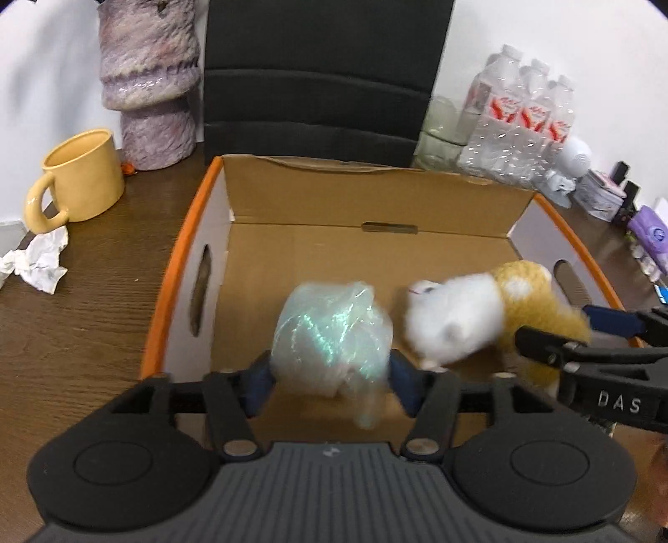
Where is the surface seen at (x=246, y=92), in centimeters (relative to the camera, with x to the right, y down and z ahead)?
(-9.0, -20.0, 28.0)

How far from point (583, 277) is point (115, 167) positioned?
1.603ft

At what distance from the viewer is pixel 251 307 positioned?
8.70 inches

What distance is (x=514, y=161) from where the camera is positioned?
433mm

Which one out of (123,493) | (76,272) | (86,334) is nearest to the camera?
(123,493)

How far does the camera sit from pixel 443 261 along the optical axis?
28.2 centimetres

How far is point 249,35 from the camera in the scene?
0.770 ft

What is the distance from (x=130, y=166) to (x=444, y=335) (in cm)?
39.9

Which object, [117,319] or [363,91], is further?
[363,91]

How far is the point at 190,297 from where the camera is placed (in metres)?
0.16

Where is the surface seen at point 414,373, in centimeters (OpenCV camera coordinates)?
(3.0, 3.4, 10.8)

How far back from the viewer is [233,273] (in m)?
0.24

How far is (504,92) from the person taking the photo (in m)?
0.33

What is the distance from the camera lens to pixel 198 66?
291mm

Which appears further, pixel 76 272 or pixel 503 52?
pixel 503 52

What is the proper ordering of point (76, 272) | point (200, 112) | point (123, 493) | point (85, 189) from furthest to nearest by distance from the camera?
1. point (200, 112)
2. point (85, 189)
3. point (76, 272)
4. point (123, 493)

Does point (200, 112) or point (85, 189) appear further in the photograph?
point (200, 112)

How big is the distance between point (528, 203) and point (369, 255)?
0.19 meters

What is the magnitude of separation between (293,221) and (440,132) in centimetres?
25.8

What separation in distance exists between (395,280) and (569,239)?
0.18m

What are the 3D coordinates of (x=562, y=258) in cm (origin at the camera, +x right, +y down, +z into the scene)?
(22.4, -2.1, 24.1)

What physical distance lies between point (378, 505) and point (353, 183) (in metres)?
0.25

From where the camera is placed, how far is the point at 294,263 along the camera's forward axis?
256 mm
